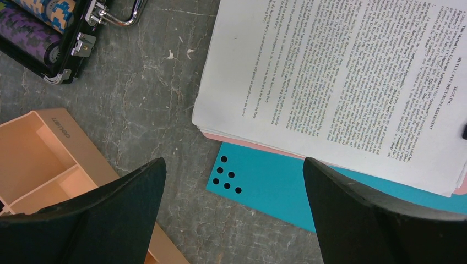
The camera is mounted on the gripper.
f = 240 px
How far is the blue folder in front of your fingers, counting only the gripper's forward direction? Answer in a sentence.
Measured along the approach axis, the fingertips are short of the blue folder by 2.4 inches.
Should you shift left or right to be lined up with the blue folder? Answer in a sentence.
To bring the tool in line with the blue folder, nudge it right.
In the approach direction, what's the distance between the fingertips and the peach file rack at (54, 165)? Answer in a sentence.
In the pointing direction, the distance still to close between the jaws and the peach file rack is 3.7 inches.
How far must the arm move sideways so the gripper is aligned with the peach file rack? Answer in a sentence.
Relative to the jaws, the side-to-side position of the peach file rack is 9.9 inches to the left.
